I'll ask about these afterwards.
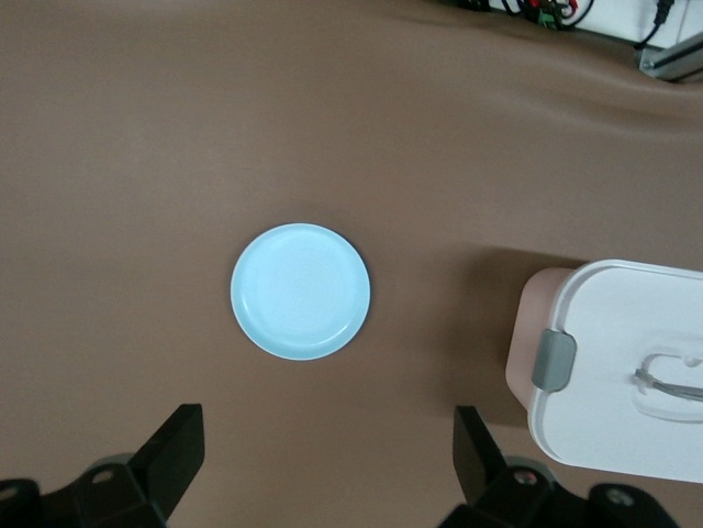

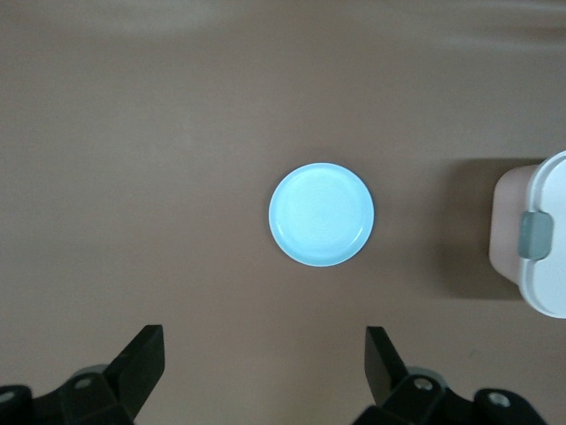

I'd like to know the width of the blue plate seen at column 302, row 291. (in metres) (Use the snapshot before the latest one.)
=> 0.189 meters
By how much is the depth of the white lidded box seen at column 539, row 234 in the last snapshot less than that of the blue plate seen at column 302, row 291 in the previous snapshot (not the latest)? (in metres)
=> 0.126 meters
